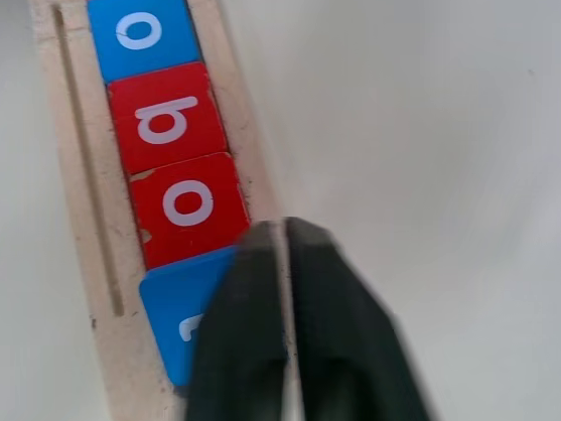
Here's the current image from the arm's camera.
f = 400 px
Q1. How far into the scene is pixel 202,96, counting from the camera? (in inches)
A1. It's roughly 4.4 in from the lens.

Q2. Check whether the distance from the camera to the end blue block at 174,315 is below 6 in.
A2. yes

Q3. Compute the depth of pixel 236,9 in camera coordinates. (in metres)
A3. Roughly 0.137 m.

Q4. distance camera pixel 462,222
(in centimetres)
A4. 12.7 cm from the camera.

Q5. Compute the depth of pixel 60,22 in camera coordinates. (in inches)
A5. Pixel 60,22 sits about 4.6 in away.

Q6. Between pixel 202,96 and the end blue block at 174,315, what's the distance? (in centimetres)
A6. I'd say 6.1 cm.

